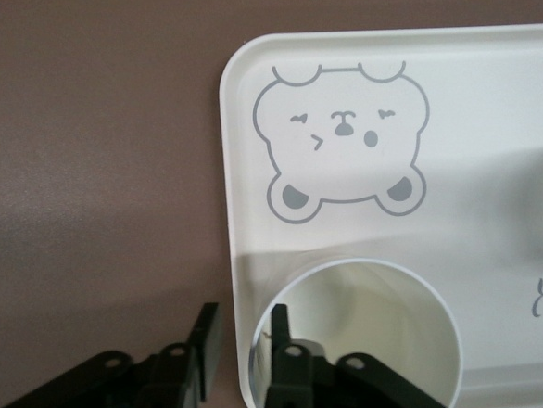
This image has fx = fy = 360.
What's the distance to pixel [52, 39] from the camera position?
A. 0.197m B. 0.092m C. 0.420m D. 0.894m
A.
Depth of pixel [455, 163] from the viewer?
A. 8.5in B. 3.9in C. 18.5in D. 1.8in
A.
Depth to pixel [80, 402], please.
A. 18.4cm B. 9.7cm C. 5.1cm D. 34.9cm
B.
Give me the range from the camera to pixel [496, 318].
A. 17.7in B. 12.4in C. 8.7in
C.
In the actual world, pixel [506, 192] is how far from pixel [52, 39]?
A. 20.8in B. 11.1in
B.
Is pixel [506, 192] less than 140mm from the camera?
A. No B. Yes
A.
